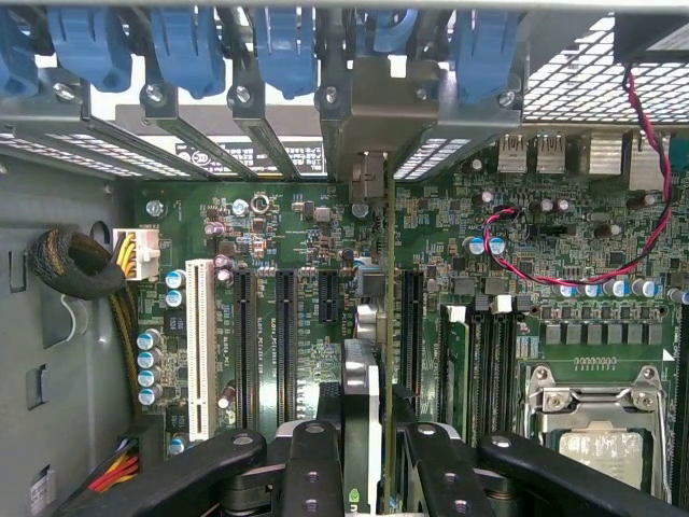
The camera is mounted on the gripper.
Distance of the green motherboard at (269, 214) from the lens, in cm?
20.7 cm from the camera.

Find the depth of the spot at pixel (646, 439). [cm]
21.2 cm or so.

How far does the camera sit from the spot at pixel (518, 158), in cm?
Estimated at 19.2 cm.

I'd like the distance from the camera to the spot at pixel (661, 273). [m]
0.212 m or so.

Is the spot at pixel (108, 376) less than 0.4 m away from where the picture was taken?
yes

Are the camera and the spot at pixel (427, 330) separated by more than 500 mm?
no

